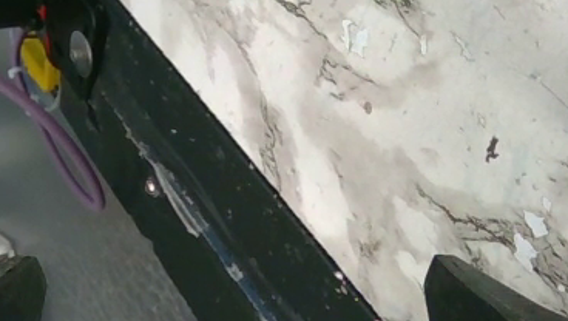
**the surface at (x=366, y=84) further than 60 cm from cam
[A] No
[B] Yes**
[A]

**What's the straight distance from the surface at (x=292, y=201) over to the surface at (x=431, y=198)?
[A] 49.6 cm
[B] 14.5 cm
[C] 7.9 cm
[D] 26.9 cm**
[C]

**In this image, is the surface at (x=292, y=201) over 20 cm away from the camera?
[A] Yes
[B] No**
[A]

